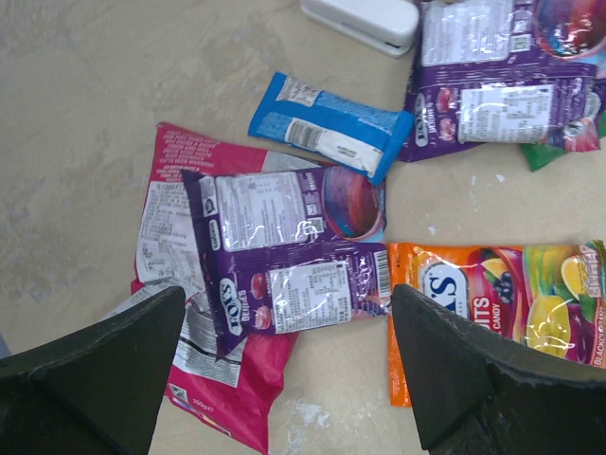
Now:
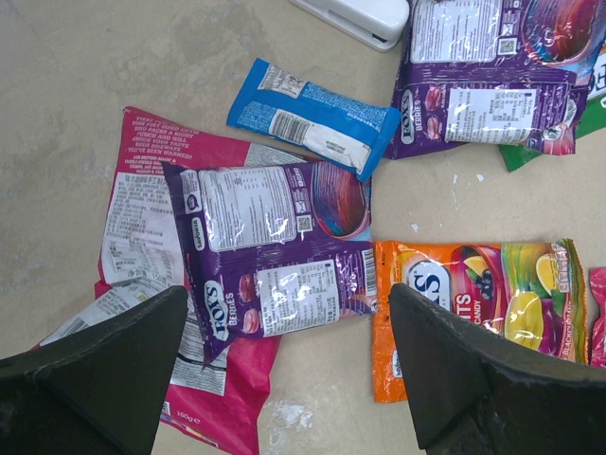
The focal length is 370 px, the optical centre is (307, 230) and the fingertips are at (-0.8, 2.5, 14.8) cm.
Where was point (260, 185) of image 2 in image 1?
[273, 189]
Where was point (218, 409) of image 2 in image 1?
[230, 399]
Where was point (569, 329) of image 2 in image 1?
[601, 337]
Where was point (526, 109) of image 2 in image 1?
[543, 105]
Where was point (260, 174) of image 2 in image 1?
[273, 179]
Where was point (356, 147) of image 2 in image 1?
[367, 151]
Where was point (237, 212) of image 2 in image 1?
[250, 215]
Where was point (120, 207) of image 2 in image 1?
[152, 212]
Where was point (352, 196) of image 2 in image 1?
[364, 199]
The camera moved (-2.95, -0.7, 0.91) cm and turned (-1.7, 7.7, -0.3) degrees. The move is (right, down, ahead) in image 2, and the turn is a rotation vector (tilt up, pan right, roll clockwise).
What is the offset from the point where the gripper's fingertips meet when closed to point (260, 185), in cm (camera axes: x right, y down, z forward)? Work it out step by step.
Match in image 1: (273, 189)
Lens distortion: small
Corrected for the turn = (273, 189) rotated by (1.7, -7.7, 0.3) degrees = (222, 176)
Shift in x = 222 − 260 = -38 px
Pixels from centre = 222 − 307 = -85 px
Depth = (focal length × move right − pixels from centre × move ahead) ÷ shift = (370 × (-2.95) − (-85) × 0.91) ÷ (-38) = (-1091.5 − (-77.35)) ÷ (-38) = -1014.15 ÷ (-38) = 26.7 cm
Right of the camera = (x − centre x) × depth ÷ focal length = (260 − 307) × 26.7 ÷ 370 = -3.4 cm
Down from the camera = (y − centre y) × depth ÷ focal length = (185 − 230) × 26.7 ÷ 370 = -3.2 cm
From the fingertips = (right, down, depth) − fingertips = (-3.4, -3.2, 26.7) − (-0.8, 2.5, 14.8) = (-2.6, -5.7, 11.9) cm
Would closing now pinch that exact spot? no
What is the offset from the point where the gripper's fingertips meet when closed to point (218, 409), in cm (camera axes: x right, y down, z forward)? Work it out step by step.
Match in image 1: (230, 399)
Lens distortion: small
Corrected for the turn = (230, 399) rotated by (1.7, -7.7, 0.3) degrees = (177, 391)
Shift in x = 177 − 218 = -41 px
Pixels from centre = 177 − 307 = -130 px
Depth = (focal length × move right − pixels from centre × move ahead) ÷ shift = (370 × (-2.95) − (-130) × 0.91) ÷ (-41) = (-1091.5 − (-118.3)) ÷ (-41) = -973.2 ÷ (-41) = 23.7 cm
Right of the camera = (x − centre x) × depth ÷ focal length = (218 − 307) × 23.7 ÷ 370 = -5.7 cm
Down from the camera = (y − centre y) × depth ÷ focal length = (409 − 230) × 23.7 ÷ 370 = 11.5 cm
From the fingertips = (right, down, depth) − fingertips = (-5.7, 11.5, 23.7) − (-0.8, 2.5, 14.8) = (-4.9, 9.0, 8.9) cm
Would closing now pinch that exact spot? no
